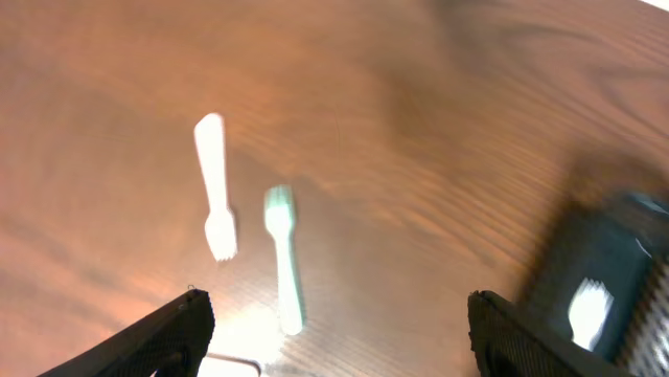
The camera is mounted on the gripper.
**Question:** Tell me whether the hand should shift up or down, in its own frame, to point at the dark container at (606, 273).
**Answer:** Down.

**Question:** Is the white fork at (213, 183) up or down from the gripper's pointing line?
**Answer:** Down.

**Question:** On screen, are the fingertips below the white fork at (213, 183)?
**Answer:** Yes.

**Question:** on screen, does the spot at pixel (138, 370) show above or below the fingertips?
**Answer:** Below.

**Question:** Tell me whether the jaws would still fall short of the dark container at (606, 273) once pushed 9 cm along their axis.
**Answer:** Yes.

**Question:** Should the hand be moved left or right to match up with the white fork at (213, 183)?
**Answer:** Left.

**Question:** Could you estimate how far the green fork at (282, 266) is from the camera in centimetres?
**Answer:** Approximately 37.4 cm.

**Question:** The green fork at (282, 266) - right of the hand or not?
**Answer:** No.

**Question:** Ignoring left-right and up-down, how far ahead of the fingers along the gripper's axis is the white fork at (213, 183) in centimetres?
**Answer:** Approximately 27.7 cm.

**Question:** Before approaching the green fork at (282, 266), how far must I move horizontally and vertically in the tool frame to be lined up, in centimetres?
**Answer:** 6.0 cm left, 16.9 cm down.

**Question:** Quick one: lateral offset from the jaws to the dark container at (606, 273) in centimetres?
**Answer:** 28.3 cm right.

